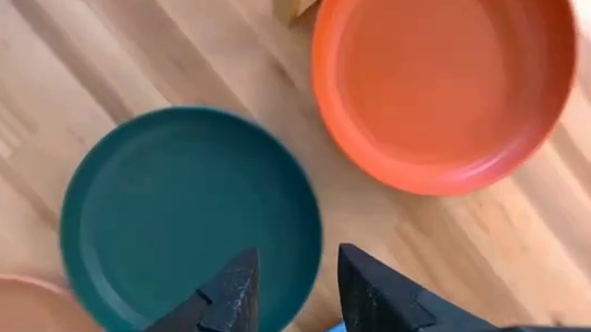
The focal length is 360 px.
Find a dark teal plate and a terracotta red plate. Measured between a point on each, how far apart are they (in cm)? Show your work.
Dark teal plate: pixel (186, 215), depth: about 28.9 cm
Terracotta red plate: pixel (448, 89), depth: about 28.4 cm
Offset in the image plane: about 23.2 cm
Depth offset = 28.9 - 28.4 = 0.5 cm
Straight-line distance = sqrt(offset in the image plane^2 + depth offset^2) = sqrt(23.2^2 + 0.5^2) = 23.2 cm
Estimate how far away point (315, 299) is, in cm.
31.1
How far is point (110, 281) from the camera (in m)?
0.287
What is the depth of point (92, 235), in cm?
28.1
